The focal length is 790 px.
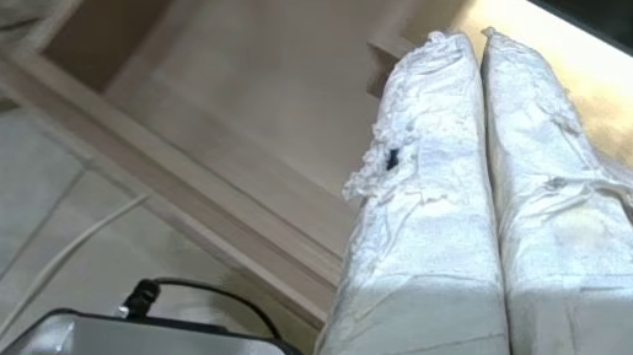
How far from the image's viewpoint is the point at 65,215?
1.106 m

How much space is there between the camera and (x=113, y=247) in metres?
1.081

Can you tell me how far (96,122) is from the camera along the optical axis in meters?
0.708

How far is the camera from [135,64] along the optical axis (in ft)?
2.774

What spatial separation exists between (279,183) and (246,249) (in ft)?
0.581

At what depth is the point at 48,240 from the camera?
1103 mm

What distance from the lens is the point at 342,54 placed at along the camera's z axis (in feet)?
2.612

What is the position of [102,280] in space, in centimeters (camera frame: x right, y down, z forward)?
(-26.8, 12.9, 107.3)

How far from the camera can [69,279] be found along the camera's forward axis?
42.64 inches

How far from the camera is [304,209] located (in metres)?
0.773

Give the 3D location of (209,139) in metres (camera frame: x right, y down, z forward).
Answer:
(-0.103, -0.039, 0.810)

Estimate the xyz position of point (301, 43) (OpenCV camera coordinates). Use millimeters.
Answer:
(-13, -136, 809)

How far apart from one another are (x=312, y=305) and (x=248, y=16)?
1.125 feet

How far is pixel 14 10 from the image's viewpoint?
1.179m
